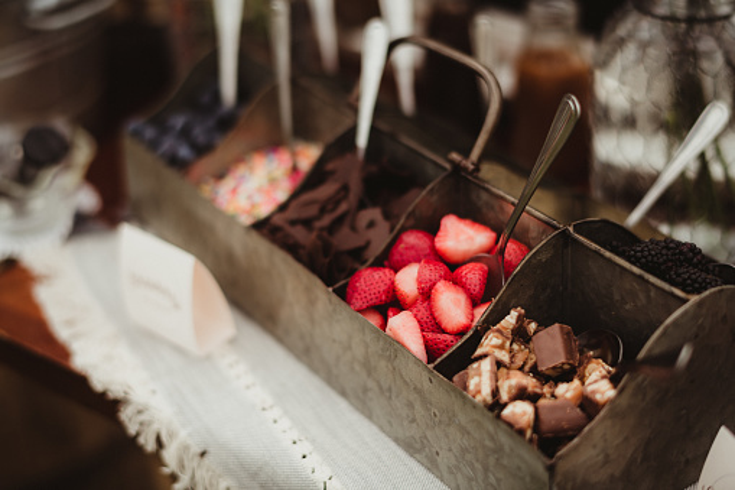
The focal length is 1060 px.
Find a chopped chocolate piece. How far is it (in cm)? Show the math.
Location: (555, 350)
Endpoints: (552, 376), (558, 324)
Span in the image = sqrt((558 - 552)^2 + (376 - 324)^2) = 52 px
Physical span: about 2.7 cm
Depth = focal length * physical span / span in the image = 1060 * 2.7 / 52 = 55.0 cm
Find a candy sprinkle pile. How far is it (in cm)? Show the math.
Location: (260, 181)
Endpoints: (214, 204), (321, 149)
Span in the image = sqrt((321 - 214)^2 + (204 - 149)^2) = 120 px
Physical span: about 8.8 cm
Depth = focal length * physical span / span in the image = 1060 * 8.8 / 120 = 77.7 cm
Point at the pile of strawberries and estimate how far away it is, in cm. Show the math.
Location: (431, 285)
Endpoints: (373, 323), (511, 239)
Span in the image = sqrt((511 - 373)^2 + (323 - 239)^2) = 162 px
Physical span: about 9.4 cm
Depth = focal length * physical span / span in the image = 1060 * 9.4 / 162 = 61.5 cm
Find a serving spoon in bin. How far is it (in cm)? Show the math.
Location: (529, 190)
Endpoints: (484, 295), (573, 96)
Span in the image = sqrt((573 - 484)^2 + (295 - 96)^2) = 218 px
Physical span: about 11.5 cm
Depth = focal length * physical span / span in the image = 1060 * 11.5 / 218 = 55.9 cm
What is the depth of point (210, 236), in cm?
73.2
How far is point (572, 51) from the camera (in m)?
0.836
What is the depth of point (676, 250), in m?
0.572
